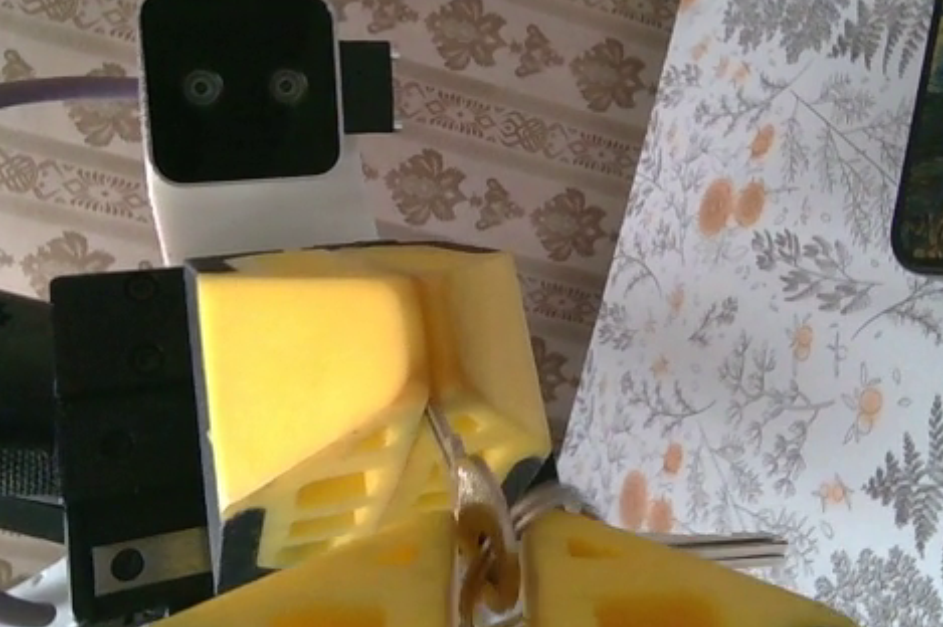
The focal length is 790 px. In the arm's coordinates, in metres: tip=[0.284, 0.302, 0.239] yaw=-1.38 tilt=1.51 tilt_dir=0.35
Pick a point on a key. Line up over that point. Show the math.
Key: at (477, 511)
Spot straight below the gripper: right of the image
Error right in the image ≈ 0.006 m, after correcting for the viewing angle (in raw pixels, the point is left of the landing spot)
Error up in the image ≈ 0.000 m
Image right, in the arm's axes = (cos(yaw), sin(yaw)) = (cos(-1.38), sin(-1.38)) = (0.190, -0.982)
Image up, in the arm's axes = (-sin(yaw), cos(yaw)) = (0.982, 0.190)
Move = error right · image right + error up · image up = 0.006 · (0.190, -0.982) + 0.000 · (0.982, 0.190) = (0.001, -0.006) m
Target = tip + move = (0.284, 0.302) + (0.001, -0.006) = (0.285, 0.296) m
Length of the move = √(0.001² + (-0.006)²) = 0.006 m
Already lined up (within 0.02 m)? 0.006 < 0.02, so yes
